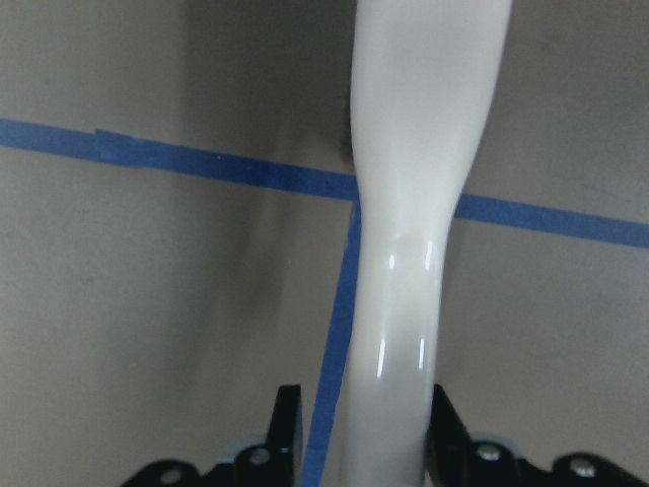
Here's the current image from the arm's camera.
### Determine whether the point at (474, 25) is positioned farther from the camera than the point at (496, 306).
No.

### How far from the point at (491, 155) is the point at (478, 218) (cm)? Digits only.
2.5

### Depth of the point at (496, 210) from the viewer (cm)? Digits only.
18.6

